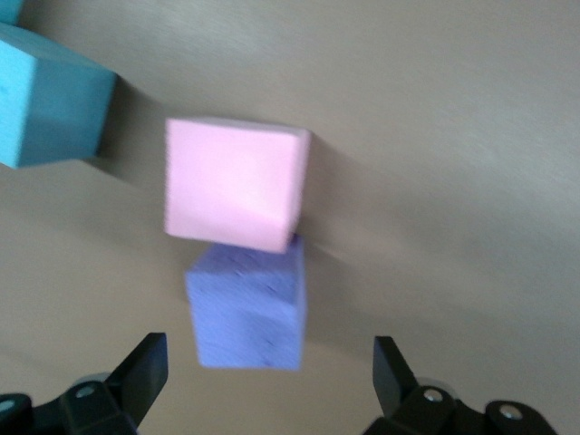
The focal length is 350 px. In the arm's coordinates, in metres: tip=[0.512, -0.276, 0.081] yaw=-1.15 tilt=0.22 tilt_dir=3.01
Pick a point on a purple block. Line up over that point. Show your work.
Purple block: pixel (245, 312)
Spot straight below the gripper: (279, 323)
Gap right in the image ≈ -0.018 m
Gap up in the image ≈ 0.006 m
Image right, in the arm's axes = (cos(yaw), sin(yaw)) = (cos(-1.15), sin(-1.15)) = (0.408, -0.913)
Image up, in the arm's axes = (-sin(yaw), cos(yaw)) = (0.913, 0.408)
Move = gap right * image right + gap up * image up = -0.018 * (0.408, -0.913) + 0.006 * (0.913, 0.408) = (-0.002, 0.019) m
Goal = tip + move = (0.512, -0.276) + (-0.002, 0.019) = (0.510, -0.257) m
Length of the move = sqrt((-0.002)^2 + 0.019^2) = 0.019 m
Lined up before the move (within 0.02 m)? 0.019 < 0.02, so yes
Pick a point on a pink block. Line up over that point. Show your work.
Pink block: pixel (233, 180)
Spot straight below the gripper: (279, 323)
Gap right in the image ≈ -0.019 m
Gap up in the image ≈ 0.078 m
Image right, in the arm's axes = (cos(yaw), sin(yaw)) = (cos(-1.15), sin(-1.15)) = (0.408, -0.913)
Image up, in the arm's axes = (-sin(yaw), cos(yaw)) = (0.913, 0.408)
Move = gap right * image right + gap up * image up = -0.019 * (0.408, -0.913) + 0.078 * (0.913, 0.408) = (0.063, 0.049) m
Goal = tip + move = (0.512, -0.276) + (0.063, 0.049) = (0.575, -0.227) m
Length of the move = sqrt(0.063^2 + 0.049^2) = 0.080 m
Lined up before the move (within 0.02 m)? 0.080 >= 0.02, so no
